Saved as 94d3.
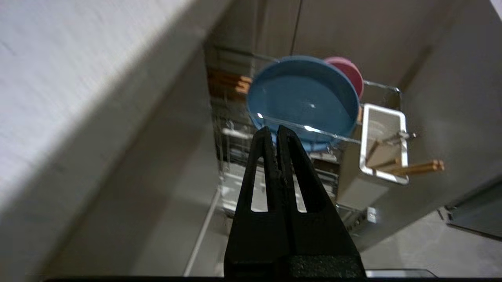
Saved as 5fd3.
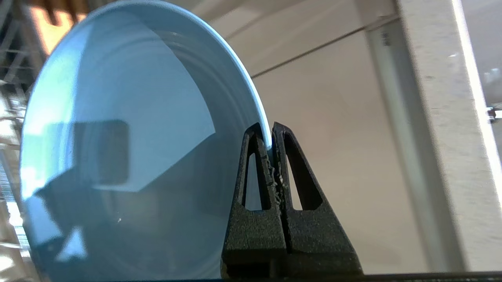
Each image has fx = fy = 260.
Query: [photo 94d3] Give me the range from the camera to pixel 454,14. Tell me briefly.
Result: 47.0 centimeters.
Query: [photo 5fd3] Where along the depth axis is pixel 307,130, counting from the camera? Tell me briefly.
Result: Roughly 31.7 centimeters from the viewpoint.
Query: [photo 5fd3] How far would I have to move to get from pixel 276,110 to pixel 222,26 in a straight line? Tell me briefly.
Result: Roughly 13.1 centimeters.
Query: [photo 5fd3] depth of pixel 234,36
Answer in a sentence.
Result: I'd estimate 32.8 centimeters.
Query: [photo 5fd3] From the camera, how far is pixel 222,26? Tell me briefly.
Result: 33.3 centimeters, roughly.
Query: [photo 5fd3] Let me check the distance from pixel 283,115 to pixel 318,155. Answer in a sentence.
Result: My estimate is 6.6 centimeters.
